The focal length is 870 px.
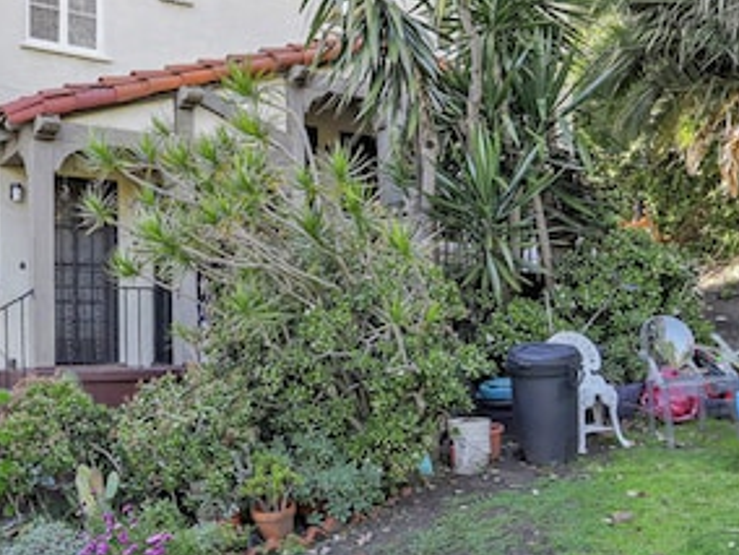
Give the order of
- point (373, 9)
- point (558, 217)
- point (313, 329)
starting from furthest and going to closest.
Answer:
point (558, 217) → point (373, 9) → point (313, 329)

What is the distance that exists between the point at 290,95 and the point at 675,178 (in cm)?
1061

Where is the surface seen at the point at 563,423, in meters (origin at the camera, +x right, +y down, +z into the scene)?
(1.63, 1.24, 7.74)

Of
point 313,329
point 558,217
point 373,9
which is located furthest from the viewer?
point 558,217

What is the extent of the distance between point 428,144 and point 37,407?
4.59 metres

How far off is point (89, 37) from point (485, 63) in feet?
19.0

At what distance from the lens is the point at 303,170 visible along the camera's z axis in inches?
272

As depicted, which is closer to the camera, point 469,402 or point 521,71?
point 469,402

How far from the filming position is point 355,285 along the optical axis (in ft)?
23.3

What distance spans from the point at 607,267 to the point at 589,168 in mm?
1153

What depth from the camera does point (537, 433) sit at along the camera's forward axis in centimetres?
774

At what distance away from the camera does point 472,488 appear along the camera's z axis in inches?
284

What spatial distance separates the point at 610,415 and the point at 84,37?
27.3ft

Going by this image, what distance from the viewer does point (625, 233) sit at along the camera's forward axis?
9912mm

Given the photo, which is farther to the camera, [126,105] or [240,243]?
[126,105]

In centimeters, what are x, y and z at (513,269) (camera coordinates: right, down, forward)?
(144, -9, 908)

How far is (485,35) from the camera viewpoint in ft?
29.7

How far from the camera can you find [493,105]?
9177 mm

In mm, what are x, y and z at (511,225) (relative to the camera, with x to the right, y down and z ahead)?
(1411, -542, 9063)

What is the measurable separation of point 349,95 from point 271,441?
3907 millimetres

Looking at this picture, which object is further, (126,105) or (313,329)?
(126,105)

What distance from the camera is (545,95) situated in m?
9.43

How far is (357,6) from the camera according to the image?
8.52 meters
